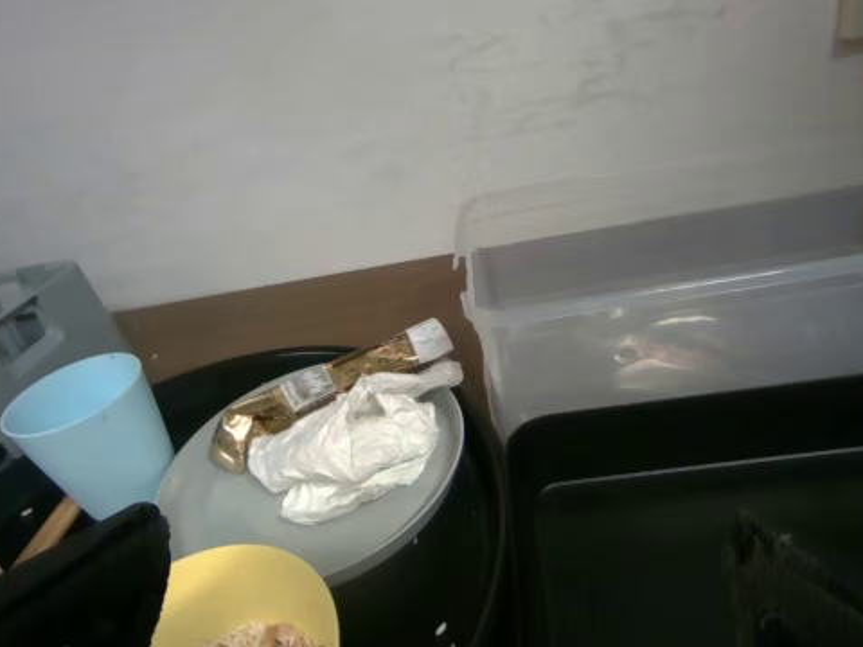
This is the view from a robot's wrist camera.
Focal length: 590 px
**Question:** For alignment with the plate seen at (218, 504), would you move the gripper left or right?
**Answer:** left

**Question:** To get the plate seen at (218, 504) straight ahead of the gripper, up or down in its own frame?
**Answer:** down

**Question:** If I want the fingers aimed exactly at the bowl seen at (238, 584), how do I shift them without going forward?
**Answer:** 0.087 meters left, 0.132 meters down

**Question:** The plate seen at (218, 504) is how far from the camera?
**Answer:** 0.352 meters

